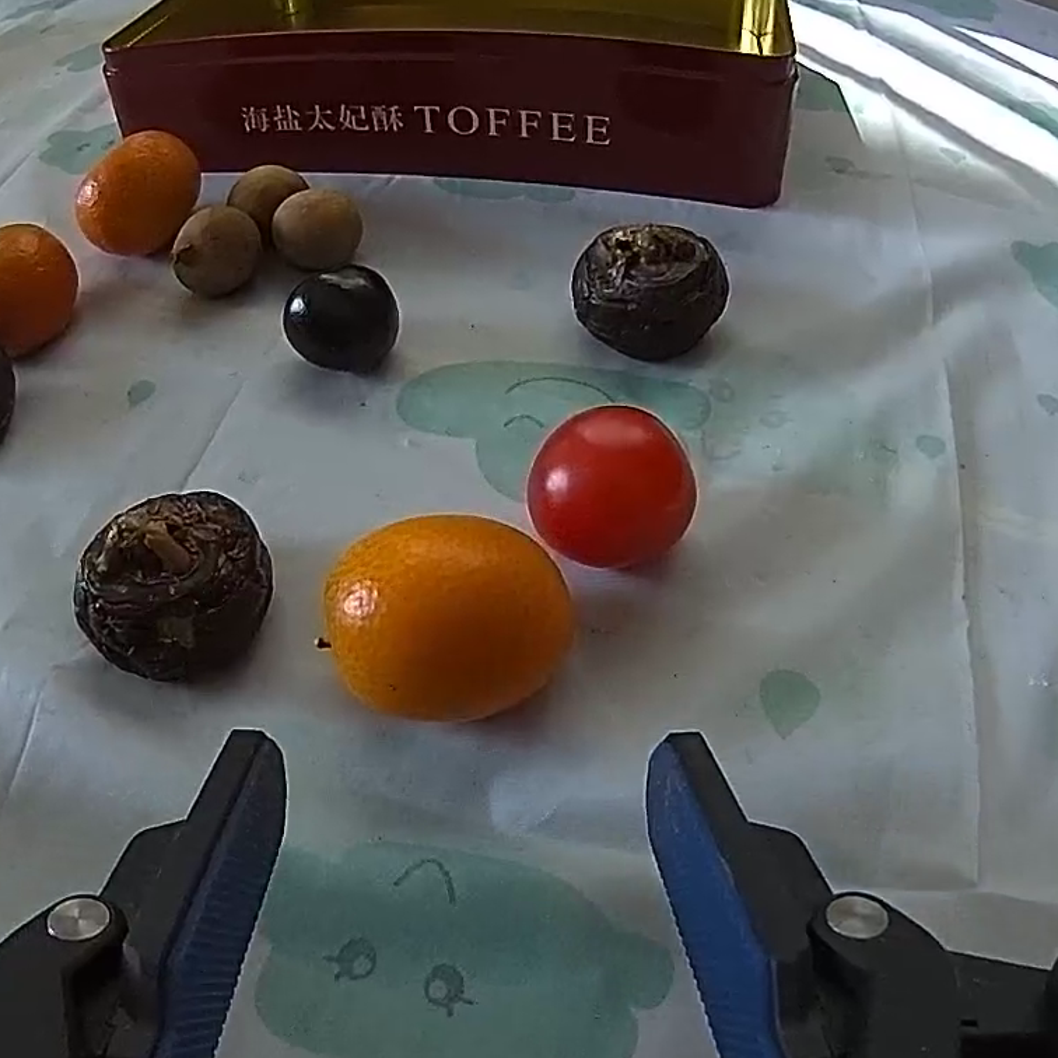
the cherry tomato at x=612, y=480 aperture needed (millimeters) ... 31
the cherry tomato at x=612, y=480 compared to the small orange at x=14, y=290, nearer ... cherry tomato
the cherry tomato at x=612, y=480 to the small orange at x=14, y=290 straight line (millimeters) ... 168
